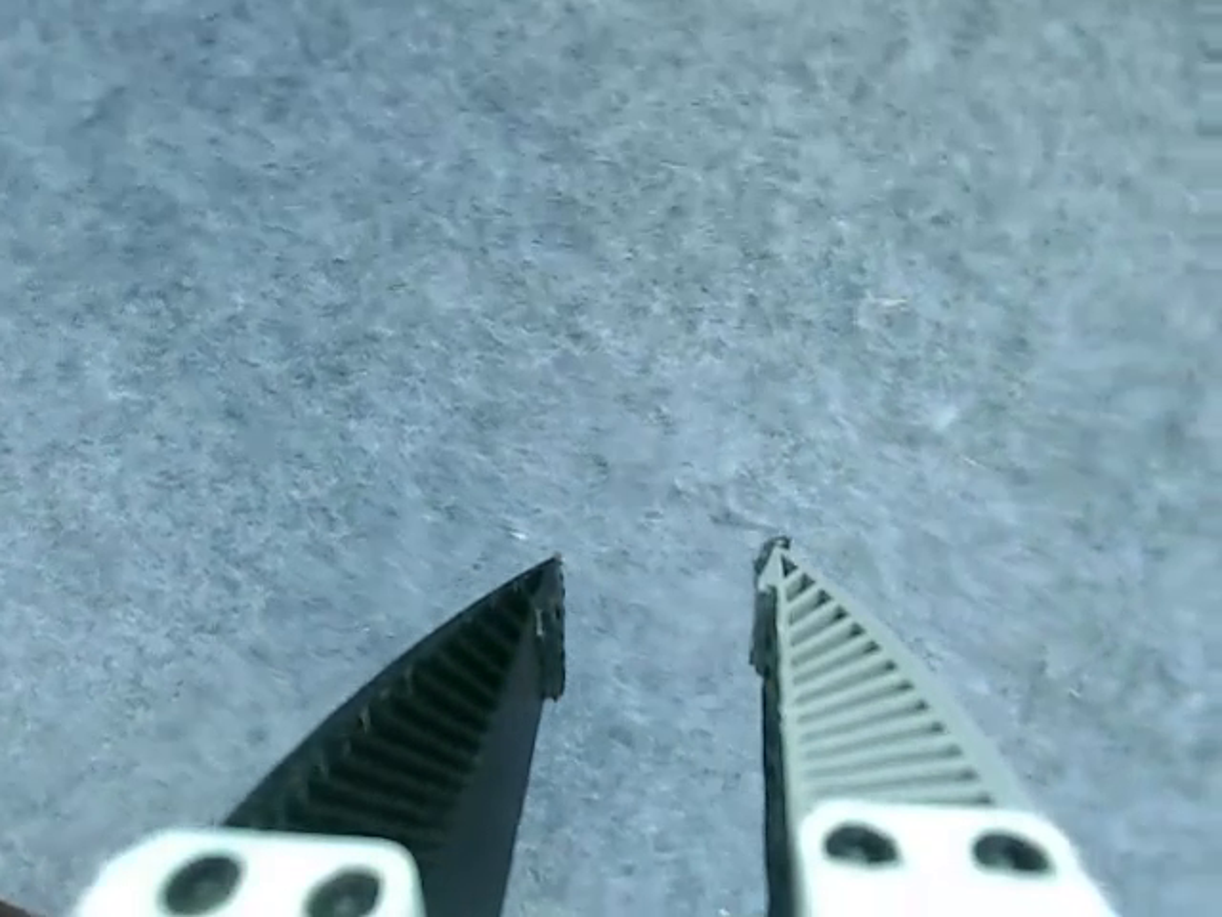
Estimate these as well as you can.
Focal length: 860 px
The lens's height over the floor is 17.9 cm.
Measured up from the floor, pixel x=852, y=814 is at 10.9 cm.
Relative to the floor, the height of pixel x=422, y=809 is 10.4 cm.
